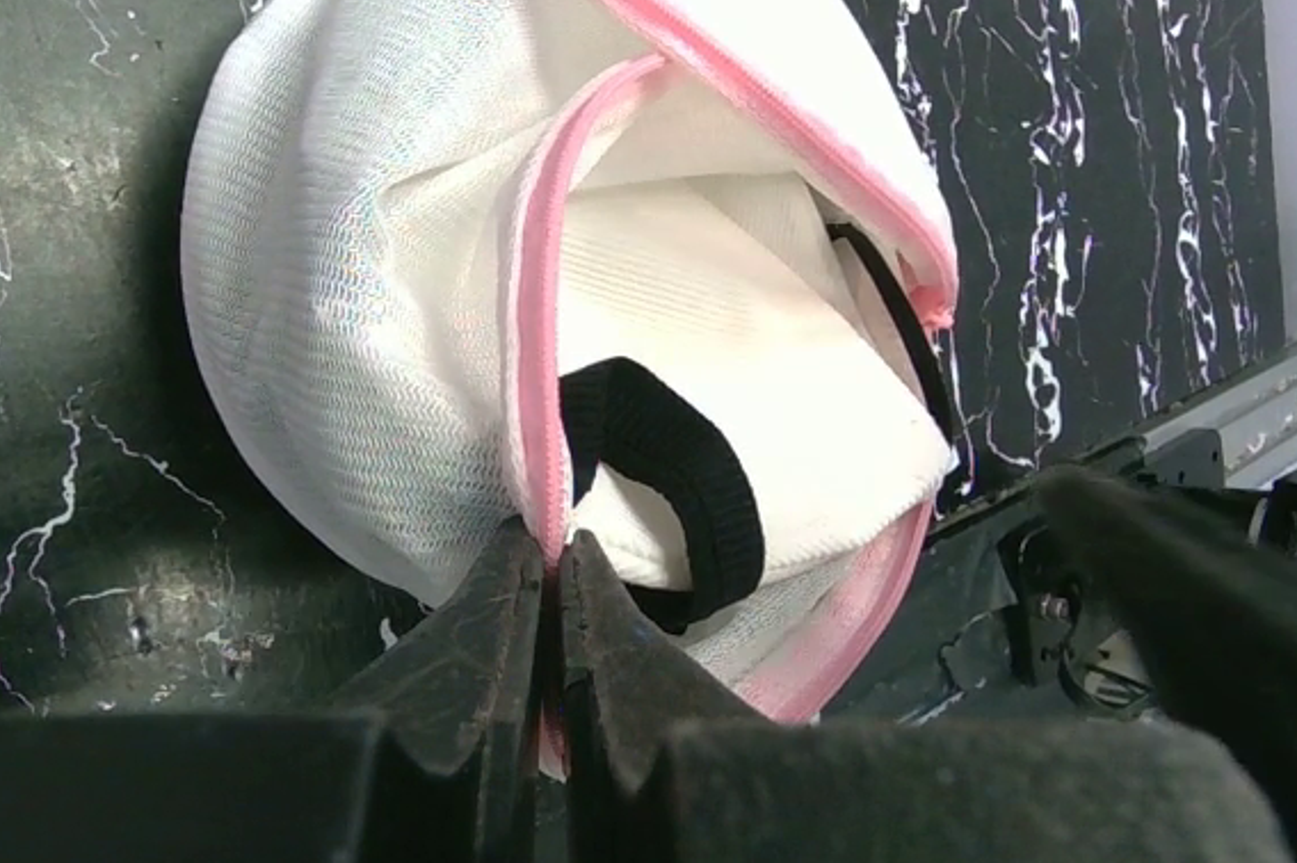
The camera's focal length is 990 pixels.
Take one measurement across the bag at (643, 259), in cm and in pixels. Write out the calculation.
Physical span ~ 16.3 cm
Edges: (201, 119), (933, 352)
Span in the image = sqrt((933 - 201)**2 + (352 - 119)**2) = 768 px
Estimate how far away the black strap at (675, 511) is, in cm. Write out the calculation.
Physical span ~ 4.7 cm
Edges: (588, 367), (730, 601)
Span in the image = sqrt((730 - 588)**2 + (601 - 367)**2) = 274 px
Depth = focal length * physical span / span in the image = 990 * 4.7 / 274 = 17.0 cm
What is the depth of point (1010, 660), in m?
0.426
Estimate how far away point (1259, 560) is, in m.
0.127
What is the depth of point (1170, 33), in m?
0.493
